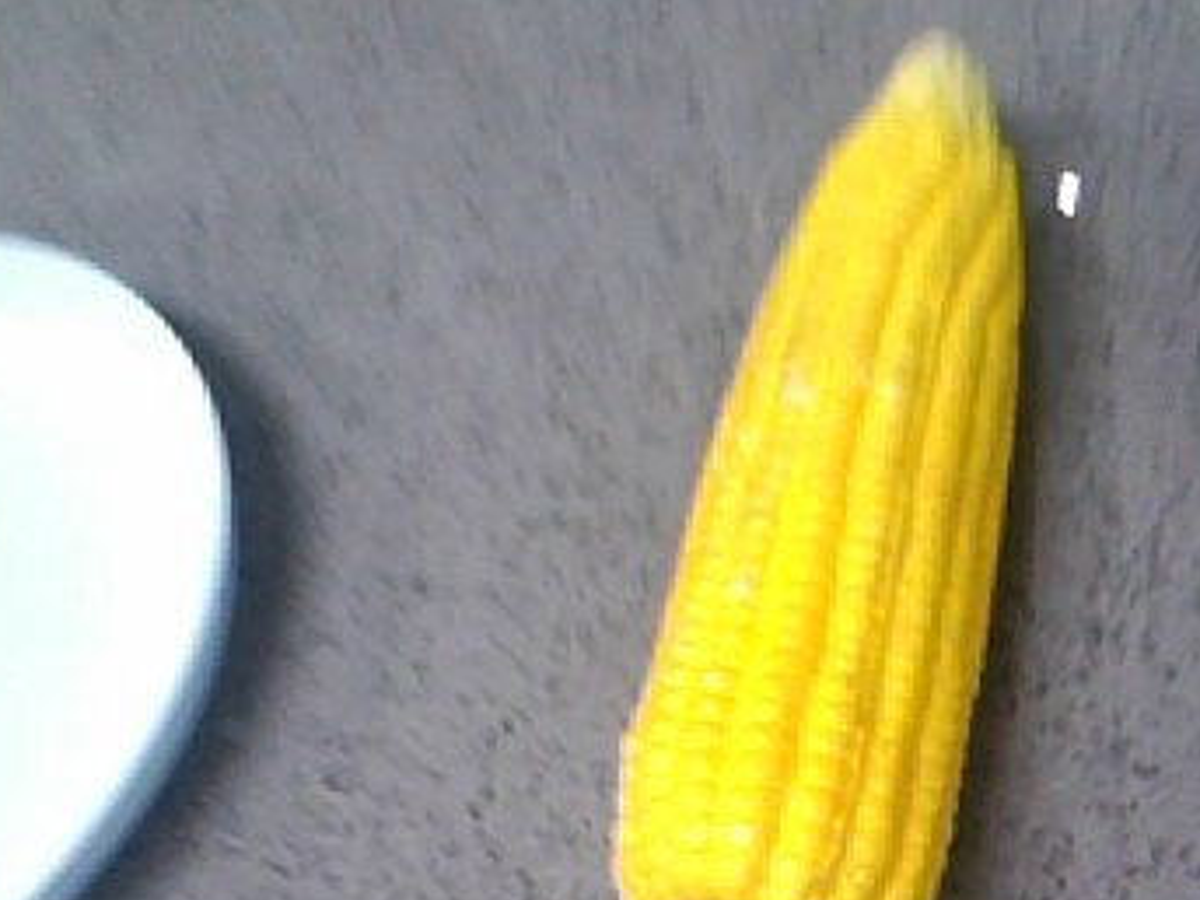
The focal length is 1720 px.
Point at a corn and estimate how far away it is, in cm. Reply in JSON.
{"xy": [795, 744], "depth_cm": 23.9}
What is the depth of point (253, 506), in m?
0.339
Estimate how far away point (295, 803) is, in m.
0.304
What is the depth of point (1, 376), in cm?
36.2
